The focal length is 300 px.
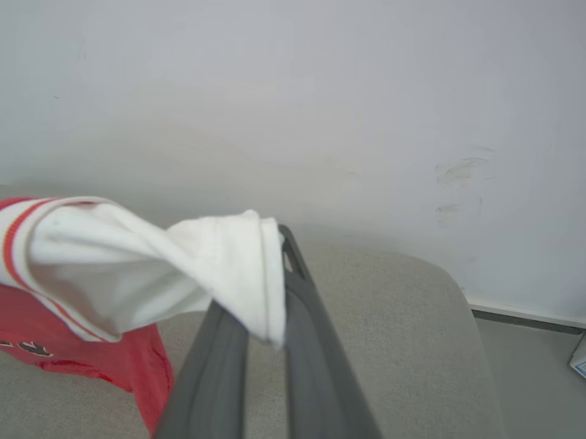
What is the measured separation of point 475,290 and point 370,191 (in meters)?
0.423

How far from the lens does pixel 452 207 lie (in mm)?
639

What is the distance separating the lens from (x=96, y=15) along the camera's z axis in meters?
0.468

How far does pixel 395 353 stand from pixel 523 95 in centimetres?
44.1

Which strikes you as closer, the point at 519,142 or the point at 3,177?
the point at 519,142

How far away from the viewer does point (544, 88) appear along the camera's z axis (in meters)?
0.474

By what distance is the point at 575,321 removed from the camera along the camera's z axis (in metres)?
0.829

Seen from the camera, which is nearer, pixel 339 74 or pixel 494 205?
pixel 339 74

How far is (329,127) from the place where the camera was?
1.828 ft

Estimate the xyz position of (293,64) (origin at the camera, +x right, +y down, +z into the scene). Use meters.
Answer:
(0.000, -0.258, 0.492)

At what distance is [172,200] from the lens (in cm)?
72.9

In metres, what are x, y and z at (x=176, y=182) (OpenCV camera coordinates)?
(-0.277, -0.090, 0.689)

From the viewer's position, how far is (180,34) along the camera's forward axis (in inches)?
18.83

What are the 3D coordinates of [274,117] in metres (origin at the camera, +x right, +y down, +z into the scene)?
(-0.034, -0.191, 0.556)

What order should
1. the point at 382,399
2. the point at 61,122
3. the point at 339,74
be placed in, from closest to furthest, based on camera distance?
the point at 382,399 < the point at 339,74 < the point at 61,122

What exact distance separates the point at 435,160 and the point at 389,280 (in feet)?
0.794

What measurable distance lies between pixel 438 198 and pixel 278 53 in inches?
16.36

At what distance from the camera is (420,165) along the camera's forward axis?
58.4cm

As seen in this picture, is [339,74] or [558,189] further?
[558,189]

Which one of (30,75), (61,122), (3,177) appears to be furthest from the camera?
(3,177)

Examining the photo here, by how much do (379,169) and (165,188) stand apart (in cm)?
49.3

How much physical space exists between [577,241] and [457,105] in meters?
0.428

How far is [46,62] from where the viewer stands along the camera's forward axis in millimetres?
530
